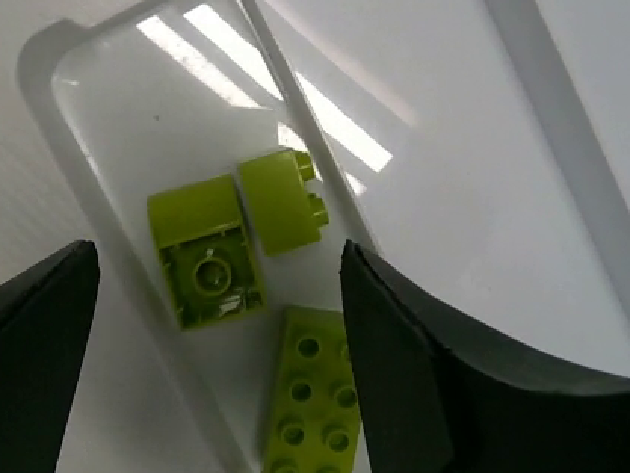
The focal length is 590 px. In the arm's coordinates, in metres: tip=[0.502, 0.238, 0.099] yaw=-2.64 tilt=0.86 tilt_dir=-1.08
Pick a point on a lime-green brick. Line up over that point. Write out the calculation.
Lime-green brick: pixel (289, 215)
Where the gripper would land: (223, 235)
Offset right in the image ≈ 0.022 m
Offset up in the image ≈ 0.007 m
Image right, in the arm's axes = (cos(yaw), sin(yaw)) = (cos(-2.64), sin(-2.64)) = (-0.877, -0.481)
Image up, in the arm's axes = (-sin(yaw), cos(yaw)) = (0.481, -0.877)
Move = offset right × image right + offset up × image up = 0.022 × (-0.877, -0.481) + 0.007 × (0.481, -0.877) = (-0.016, -0.017) m
Goal = tip + move = (0.502, 0.238) + (-0.016, -0.017) = (0.486, 0.221) m
Distance to move = √((-0.016)² + (-0.017)²) = 0.023 m
Already lined up (within 0.02 m)? 0.023 ≥ 0.02, so no
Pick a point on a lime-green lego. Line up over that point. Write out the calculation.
Lime-green lego: pixel (315, 419)
Where the gripper would land: (223, 235)
Offset right in the image ≈ 0.033 m
Offset up in the image ≈ -0.066 m
Image right, in the arm's axes = (cos(yaw), sin(yaw)) = (cos(-2.64), sin(-2.64)) = (-0.877, -0.481)
Image up, in the arm's axes = (-sin(yaw), cos(yaw)) = (0.481, -0.877)
Move = offset right × image right + offset up × image up = 0.033 × (-0.877, -0.481) + (-0.066) × (0.481, -0.877) = (-0.061, 0.042) m
Goal = tip + move = (0.502, 0.238) + (-0.061, 0.042) = (0.441, 0.280) m
Distance to move = √((-0.061)² + 0.042²) = 0.074 m
Already lined up (within 0.02 m)? 0.074 ≥ 0.02, so no
